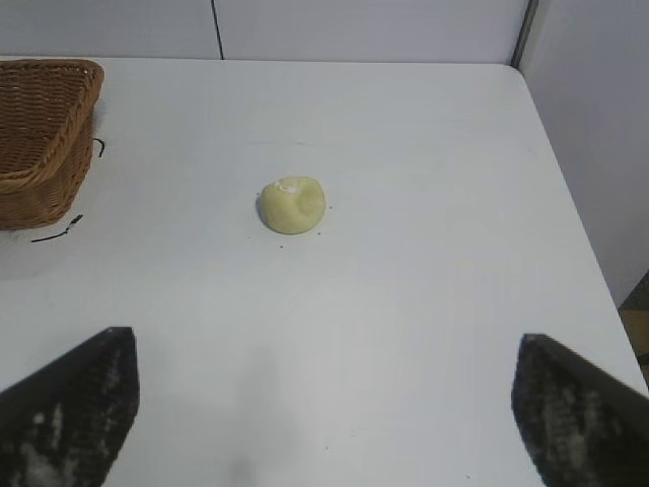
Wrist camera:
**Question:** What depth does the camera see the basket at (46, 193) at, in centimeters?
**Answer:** ~44.5 cm

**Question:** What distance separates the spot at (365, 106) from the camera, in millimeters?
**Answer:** ~607 mm

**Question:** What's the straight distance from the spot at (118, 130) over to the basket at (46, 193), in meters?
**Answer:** ~0.156 m

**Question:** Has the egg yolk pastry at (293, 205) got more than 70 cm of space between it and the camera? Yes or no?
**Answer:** no

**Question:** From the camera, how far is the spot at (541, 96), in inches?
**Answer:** ~26.1 in

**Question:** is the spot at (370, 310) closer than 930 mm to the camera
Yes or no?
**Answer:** yes

